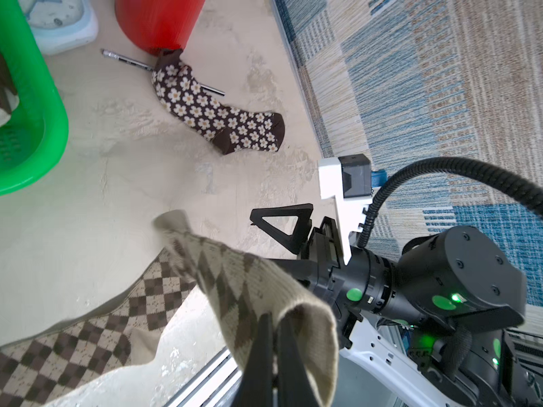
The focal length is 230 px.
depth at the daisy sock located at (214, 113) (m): 0.426
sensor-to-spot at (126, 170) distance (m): 0.345
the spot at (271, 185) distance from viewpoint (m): 0.496
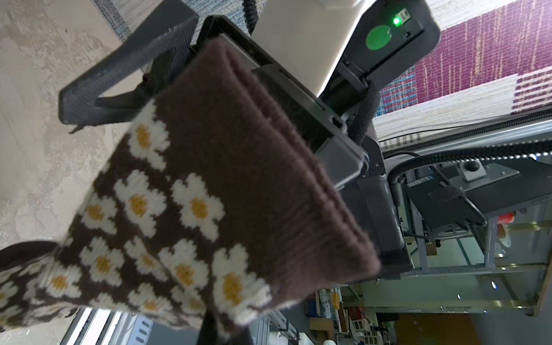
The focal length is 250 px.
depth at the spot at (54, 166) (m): 0.303
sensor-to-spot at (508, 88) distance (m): 0.666
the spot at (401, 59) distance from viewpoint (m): 0.192
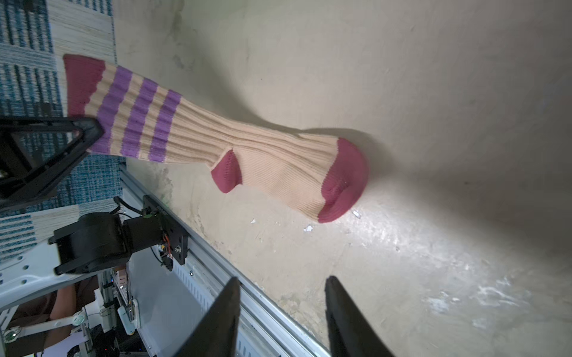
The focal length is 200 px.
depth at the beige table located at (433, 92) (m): 0.125
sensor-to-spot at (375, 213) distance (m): 0.157
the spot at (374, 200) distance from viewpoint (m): 0.155
